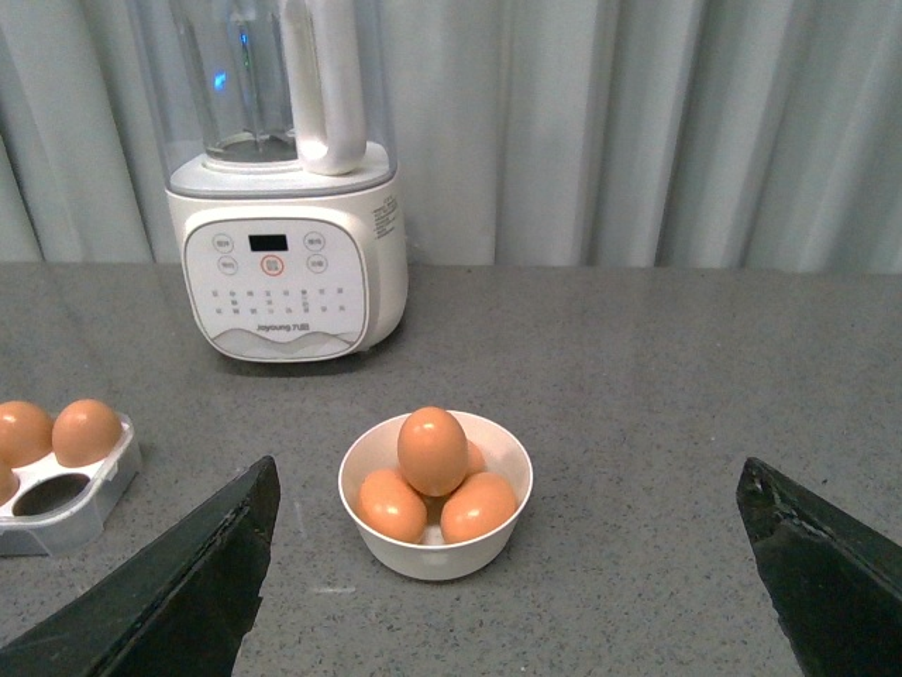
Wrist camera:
to line up with the top egg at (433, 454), should the gripper go left or right?
(A) left
(B) right
(A)

Tell me if the bowl at (430, 560) is up or down from the top egg in this photo.
(A) up
(B) down
(B)

Is the bowl at (430, 560) to be moved right or left in the image to line up with the gripper, which stays still?
(A) left
(B) right
(B)

